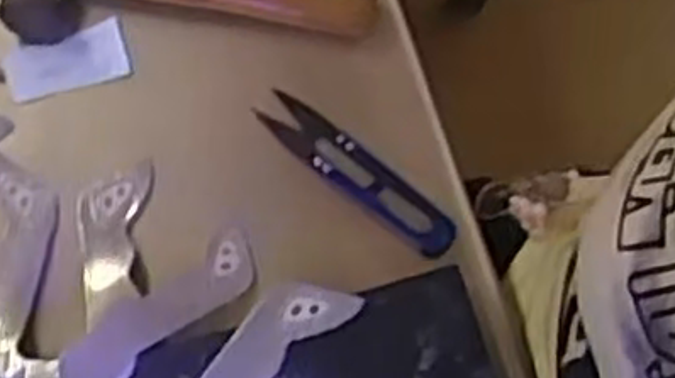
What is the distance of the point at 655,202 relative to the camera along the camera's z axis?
31.0cm

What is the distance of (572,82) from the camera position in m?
1.21

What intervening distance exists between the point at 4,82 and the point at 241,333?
0.16 metres

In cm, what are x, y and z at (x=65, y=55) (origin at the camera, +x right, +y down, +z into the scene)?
(-12.0, -5.9, 51.0)

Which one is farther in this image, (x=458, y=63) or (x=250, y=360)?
(x=458, y=63)

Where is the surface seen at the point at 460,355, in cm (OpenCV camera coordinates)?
(4.9, 6.6, 46.4)

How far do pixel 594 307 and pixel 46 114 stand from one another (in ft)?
0.91

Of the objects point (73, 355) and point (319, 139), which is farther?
point (319, 139)

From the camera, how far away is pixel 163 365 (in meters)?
0.45

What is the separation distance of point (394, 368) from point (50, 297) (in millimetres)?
144

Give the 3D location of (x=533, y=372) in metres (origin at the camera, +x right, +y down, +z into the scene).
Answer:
(0.083, 0.078, 0.500)

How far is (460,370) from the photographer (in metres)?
0.46

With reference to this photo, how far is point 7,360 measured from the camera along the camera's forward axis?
441mm

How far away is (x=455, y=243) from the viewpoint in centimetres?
50.2

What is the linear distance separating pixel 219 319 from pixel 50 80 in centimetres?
13.4

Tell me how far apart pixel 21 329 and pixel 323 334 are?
12.3 cm

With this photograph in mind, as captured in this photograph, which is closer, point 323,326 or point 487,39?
point 323,326

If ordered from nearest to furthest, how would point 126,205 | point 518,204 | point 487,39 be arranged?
point 126,205 → point 518,204 → point 487,39

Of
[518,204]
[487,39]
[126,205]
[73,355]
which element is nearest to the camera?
[73,355]

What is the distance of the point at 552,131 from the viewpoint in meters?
1.23

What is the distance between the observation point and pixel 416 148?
52.1 centimetres

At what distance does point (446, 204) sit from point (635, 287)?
203 millimetres

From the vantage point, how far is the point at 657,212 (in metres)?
0.31
